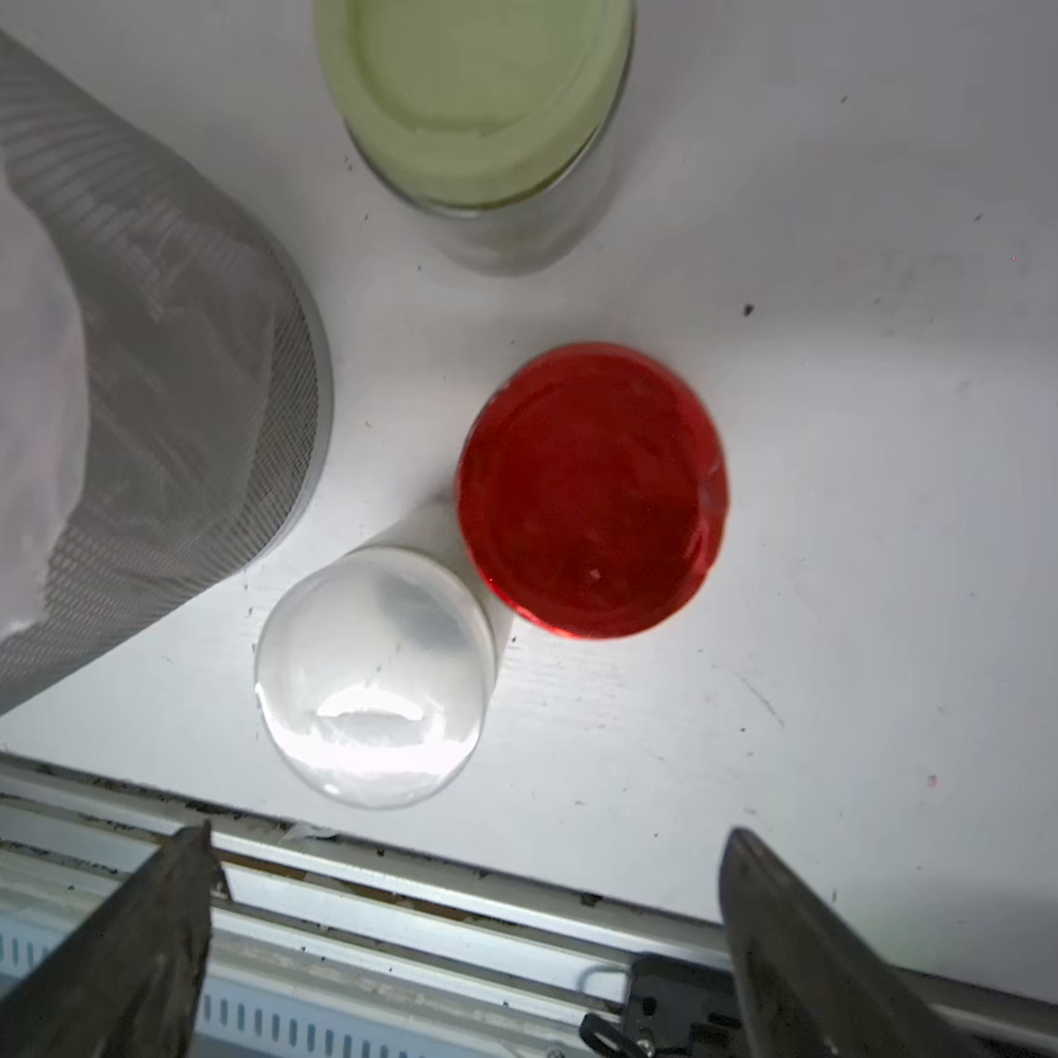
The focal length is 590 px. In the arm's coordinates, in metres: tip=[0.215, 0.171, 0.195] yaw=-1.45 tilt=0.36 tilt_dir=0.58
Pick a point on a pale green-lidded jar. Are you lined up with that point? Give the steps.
Pale green-lidded jar: at (477, 90)
Where the gripper would land: (531, 583)
Gap right in the image ≈ -0.012 m
Gap up in the image ≈ 0.145 m
Image right, in the arm's axes = (cos(yaw), sin(yaw)) = (cos(-1.45), sin(-1.45)) = (0.121, -0.993)
Image up, in the arm's axes = (-sin(yaw), cos(yaw)) = (0.993, 0.121)
Move = gap right × image right + gap up × image up = -0.012 × (0.121, -0.993) + 0.145 × (0.993, 0.121) = (0.143, 0.029) m
Goal = tip + move = (0.215, 0.171) + (0.143, 0.029) = (0.358, 0.200) m
Length of the move = √(0.143² + 0.029²) = 0.146 m
Lined up (within 0.02 m)? 0.146 ≥ 0.02, so no
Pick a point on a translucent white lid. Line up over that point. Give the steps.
Translucent white lid: at (377, 663)
Where the gripper would land: (531, 583)
Gap right in the image ≈ -0.032 m
Gap up in the image ≈ 0.010 m, ignoring height (the point only appears below the landing spot because of the viewpoint)
Image right, in the arm's axes = (cos(yaw), sin(yaw)) = (cos(-1.45), sin(-1.45)) = (0.121, -0.993)
Image up, in the arm's axes = (-sin(yaw), cos(yaw)) = (0.993, 0.121)
Move = gap right × image right + gap up × image up = -0.032 × (0.121, -0.993) + 0.010 × (0.993, 0.121) = (0.006, 0.033) m
Goal = tip + move = (0.215, 0.171) + (0.006, 0.033) = (0.221, 0.204) m
Length of the move = √(0.006² + 0.033²) = 0.034 m
Lined up before moving (within 0.02 m)? 0.034 ≥ 0.02, so no
